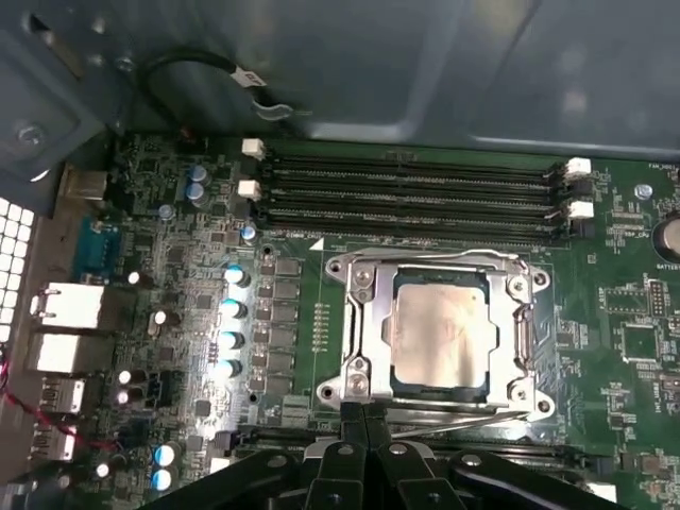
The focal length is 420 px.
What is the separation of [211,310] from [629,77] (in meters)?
0.189

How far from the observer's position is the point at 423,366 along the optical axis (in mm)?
178

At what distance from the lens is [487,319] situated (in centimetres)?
18.3

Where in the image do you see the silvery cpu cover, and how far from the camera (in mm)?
(367, 308), 185 mm

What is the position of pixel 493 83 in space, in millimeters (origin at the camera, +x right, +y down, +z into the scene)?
(60, -67, 160)

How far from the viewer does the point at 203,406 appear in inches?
7.13

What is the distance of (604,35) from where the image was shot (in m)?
0.132

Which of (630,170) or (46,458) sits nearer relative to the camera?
(46,458)

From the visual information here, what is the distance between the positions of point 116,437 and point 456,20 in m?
0.194

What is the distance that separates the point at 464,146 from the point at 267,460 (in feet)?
0.545

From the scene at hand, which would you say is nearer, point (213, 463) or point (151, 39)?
point (151, 39)

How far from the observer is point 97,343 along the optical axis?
17.3 cm

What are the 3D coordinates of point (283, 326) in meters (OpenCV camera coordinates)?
(-0.024, 0.029, 0.186)

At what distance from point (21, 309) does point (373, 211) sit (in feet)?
0.483

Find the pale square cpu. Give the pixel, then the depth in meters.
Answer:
(441, 333), 0.180 meters

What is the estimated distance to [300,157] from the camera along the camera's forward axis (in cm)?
20.1

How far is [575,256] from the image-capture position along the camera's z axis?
0.195 metres

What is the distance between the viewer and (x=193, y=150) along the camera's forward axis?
0.206 meters

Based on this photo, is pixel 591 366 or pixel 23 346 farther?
pixel 591 366
